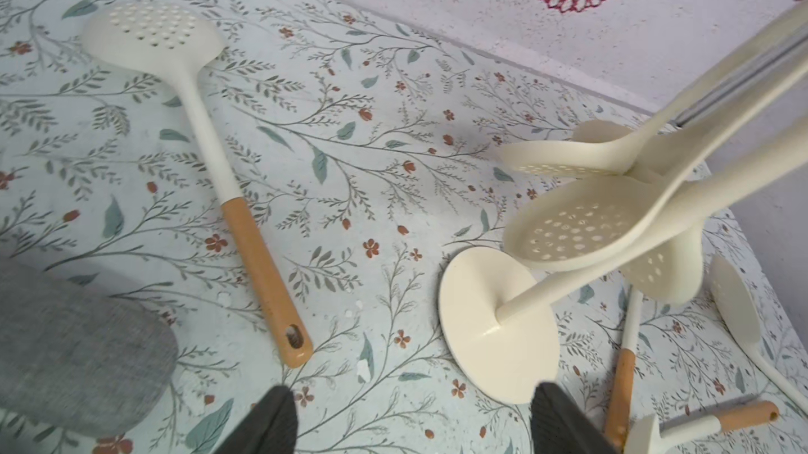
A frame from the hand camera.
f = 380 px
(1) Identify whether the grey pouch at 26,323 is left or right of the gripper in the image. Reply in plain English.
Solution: Relative to my fingers, the grey pouch at 26,323 is on my left.
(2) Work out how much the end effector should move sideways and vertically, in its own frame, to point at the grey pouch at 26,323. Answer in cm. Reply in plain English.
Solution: The sideways and vertical offset from the gripper's axis to the grey pouch at 26,323 is 21.4 centimeters left and 6.4 centimeters down.
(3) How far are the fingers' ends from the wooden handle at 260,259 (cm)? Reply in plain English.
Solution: The Euclidean distance from the gripper fingertips to the wooden handle at 260,259 is 21.9 centimeters.
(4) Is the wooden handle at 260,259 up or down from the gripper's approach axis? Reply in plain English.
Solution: To aim directly at the wooden handle at 260,259, the end effector must shift, in its own frame, down.
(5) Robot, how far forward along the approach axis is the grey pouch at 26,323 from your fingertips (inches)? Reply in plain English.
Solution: The grey pouch at 26,323 lies ahead of the gripper tips, along the gripper axis, by 3.5 inches.
